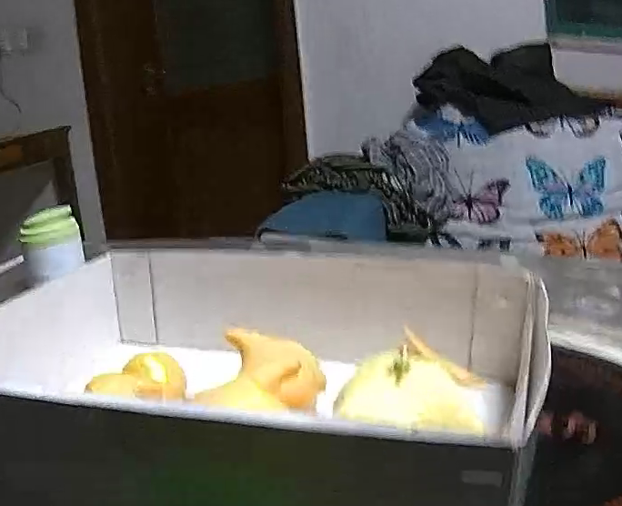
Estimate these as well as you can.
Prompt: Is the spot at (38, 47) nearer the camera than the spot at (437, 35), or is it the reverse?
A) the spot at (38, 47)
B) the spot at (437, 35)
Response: B)

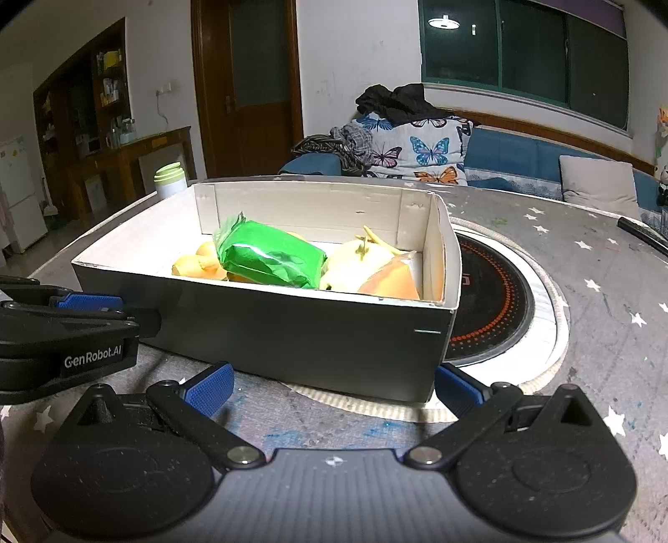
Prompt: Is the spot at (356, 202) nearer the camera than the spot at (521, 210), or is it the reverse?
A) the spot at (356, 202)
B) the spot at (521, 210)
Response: A)

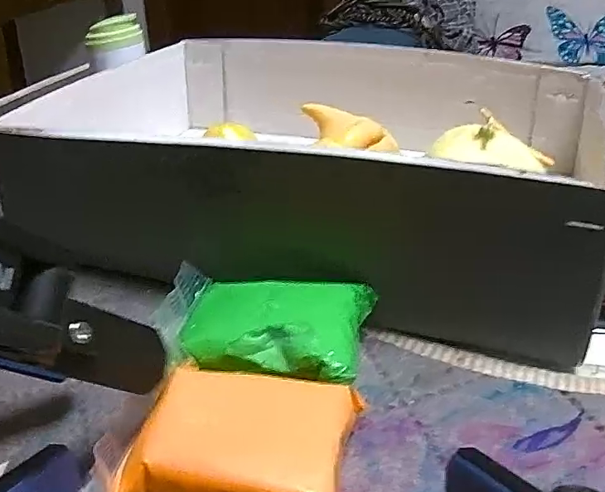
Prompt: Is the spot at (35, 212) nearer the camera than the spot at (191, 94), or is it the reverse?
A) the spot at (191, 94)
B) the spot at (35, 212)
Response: B)

